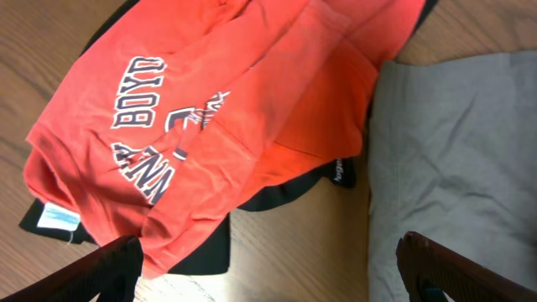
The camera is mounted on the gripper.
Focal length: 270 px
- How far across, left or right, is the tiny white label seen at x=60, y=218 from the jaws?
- Approximately 8.2 inches to the left.
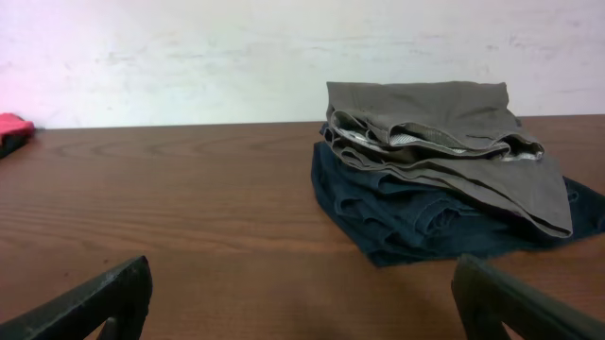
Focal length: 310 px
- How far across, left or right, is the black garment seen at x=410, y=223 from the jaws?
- Approximately 4.5 inches to the right.
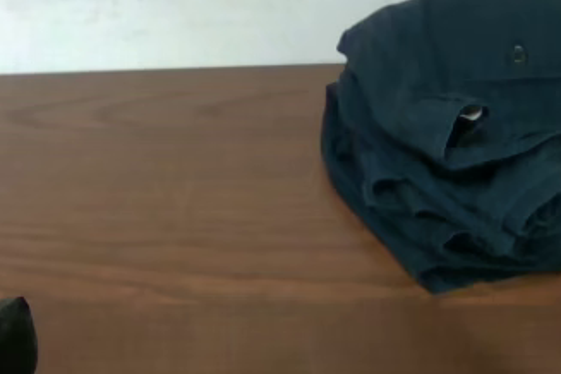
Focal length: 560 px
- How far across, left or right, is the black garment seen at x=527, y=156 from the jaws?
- Approximately 5.1 inches to the right.
